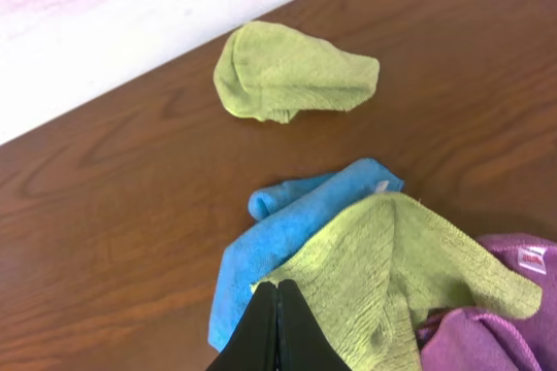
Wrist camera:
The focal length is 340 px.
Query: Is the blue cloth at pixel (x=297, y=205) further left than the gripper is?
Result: nope
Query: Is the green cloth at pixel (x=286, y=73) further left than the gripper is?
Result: nope
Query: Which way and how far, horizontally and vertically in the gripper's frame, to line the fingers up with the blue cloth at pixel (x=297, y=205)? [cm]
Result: right 2.2 centimetres, down 7.6 centimetres
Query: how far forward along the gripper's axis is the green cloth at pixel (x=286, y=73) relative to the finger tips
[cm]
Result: around 32.2 centimetres
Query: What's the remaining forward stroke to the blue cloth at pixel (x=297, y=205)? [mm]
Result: around 202 millimetres
